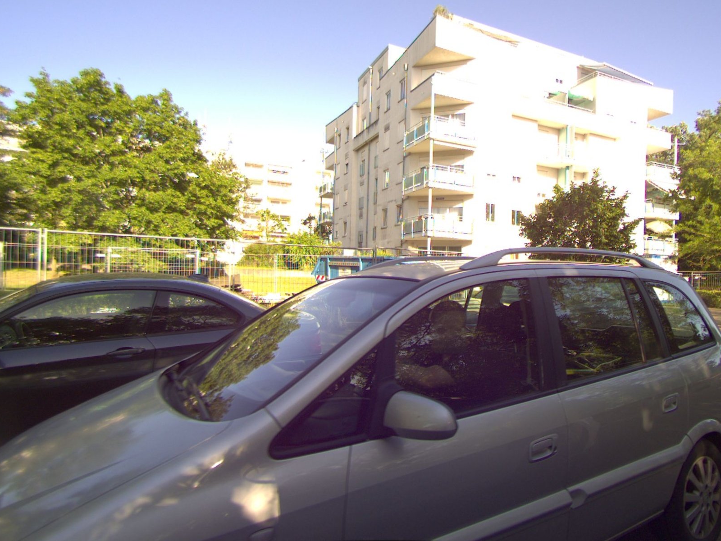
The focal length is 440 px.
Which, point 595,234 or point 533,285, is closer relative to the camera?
point 533,285

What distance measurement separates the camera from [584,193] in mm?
16081

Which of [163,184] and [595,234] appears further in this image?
[163,184]

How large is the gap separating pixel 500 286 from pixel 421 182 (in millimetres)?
24572

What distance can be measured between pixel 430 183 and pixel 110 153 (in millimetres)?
16261

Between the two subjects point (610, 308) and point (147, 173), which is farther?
point (147, 173)

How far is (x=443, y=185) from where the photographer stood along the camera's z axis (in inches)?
1024

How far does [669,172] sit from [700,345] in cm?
1856

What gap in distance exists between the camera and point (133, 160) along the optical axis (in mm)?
21672

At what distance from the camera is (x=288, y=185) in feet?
257

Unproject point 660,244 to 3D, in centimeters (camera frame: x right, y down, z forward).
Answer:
(2360, -196, 3341)

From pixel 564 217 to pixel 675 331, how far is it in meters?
15.4

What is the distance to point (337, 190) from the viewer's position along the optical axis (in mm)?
42045

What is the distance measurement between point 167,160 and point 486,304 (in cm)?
2799

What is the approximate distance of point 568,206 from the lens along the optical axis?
1658 cm

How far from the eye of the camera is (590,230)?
16202mm

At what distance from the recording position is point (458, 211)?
28.0m

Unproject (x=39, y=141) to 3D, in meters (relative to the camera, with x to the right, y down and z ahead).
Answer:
(-16.75, -6.48, 24.42)

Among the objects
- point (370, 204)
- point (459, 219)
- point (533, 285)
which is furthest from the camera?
point (370, 204)

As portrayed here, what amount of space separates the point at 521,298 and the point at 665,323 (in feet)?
3.30

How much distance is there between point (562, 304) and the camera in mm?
2382

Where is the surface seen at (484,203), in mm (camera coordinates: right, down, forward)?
(8576, -4420, 30040)

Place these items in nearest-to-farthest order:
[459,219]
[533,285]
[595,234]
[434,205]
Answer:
[533,285]
[595,234]
[459,219]
[434,205]
